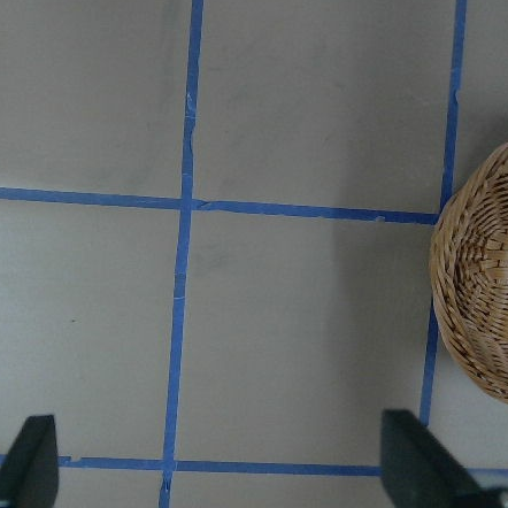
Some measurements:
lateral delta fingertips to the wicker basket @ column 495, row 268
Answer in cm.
27.4 cm to the right

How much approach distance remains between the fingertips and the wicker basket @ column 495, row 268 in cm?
32.1 cm

